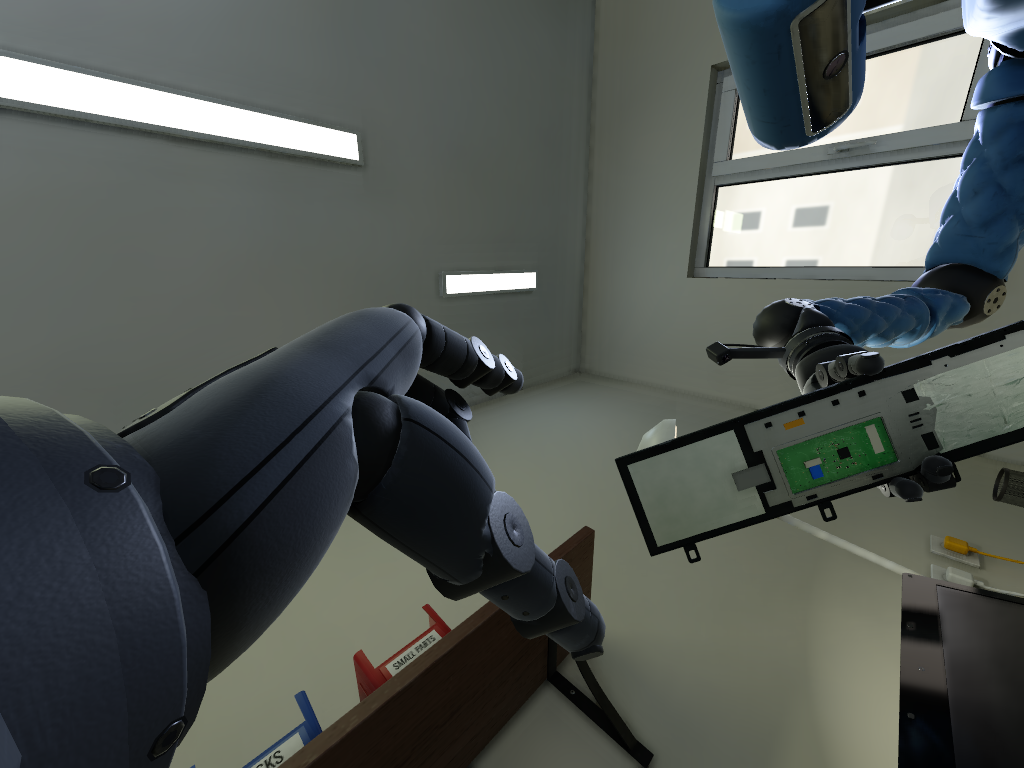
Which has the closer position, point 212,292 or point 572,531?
point 572,531

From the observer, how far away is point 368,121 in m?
1.435

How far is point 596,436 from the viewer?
5.575 ft

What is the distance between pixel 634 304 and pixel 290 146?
1.806 metres

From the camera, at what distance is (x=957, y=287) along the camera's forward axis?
533 millimetres

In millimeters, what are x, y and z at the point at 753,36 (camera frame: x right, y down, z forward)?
(228, -327, 376)

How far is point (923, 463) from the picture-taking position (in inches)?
11.57

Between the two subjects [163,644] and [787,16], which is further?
[787,16]

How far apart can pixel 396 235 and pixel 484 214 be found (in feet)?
1.598

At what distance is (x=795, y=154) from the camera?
1736mm

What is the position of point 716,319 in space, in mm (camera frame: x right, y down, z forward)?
(1048, -330, 2044)

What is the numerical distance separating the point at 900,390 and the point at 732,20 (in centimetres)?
36.5

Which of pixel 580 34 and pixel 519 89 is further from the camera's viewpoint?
pixel 580 34

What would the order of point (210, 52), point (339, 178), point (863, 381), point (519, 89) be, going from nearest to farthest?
1. point (863, 381)
2. point (210, 52)
3. point (339, 178)
4. point (519, 89)

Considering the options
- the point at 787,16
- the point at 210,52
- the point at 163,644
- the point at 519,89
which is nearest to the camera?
the point at 163,644

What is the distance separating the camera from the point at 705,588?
35.59 inches

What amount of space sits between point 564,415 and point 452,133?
1335 millimetres

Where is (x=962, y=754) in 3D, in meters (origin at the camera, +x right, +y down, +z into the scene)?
(0.327, 0.269, 0.289)

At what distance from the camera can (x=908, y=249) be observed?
2.730 meters

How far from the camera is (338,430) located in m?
0.074

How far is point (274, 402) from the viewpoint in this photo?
2.68 inches

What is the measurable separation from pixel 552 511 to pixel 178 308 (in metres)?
1.248

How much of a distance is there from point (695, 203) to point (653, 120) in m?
0.493
